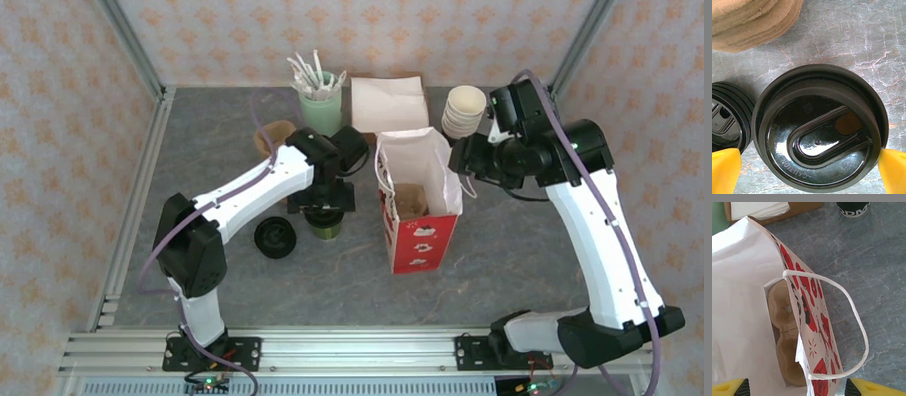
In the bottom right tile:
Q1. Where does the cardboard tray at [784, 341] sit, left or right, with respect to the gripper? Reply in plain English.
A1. The side of the gripper that the cardboard tray at [784, 341] is on is the left.

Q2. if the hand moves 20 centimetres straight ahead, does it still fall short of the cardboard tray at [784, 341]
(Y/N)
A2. Y

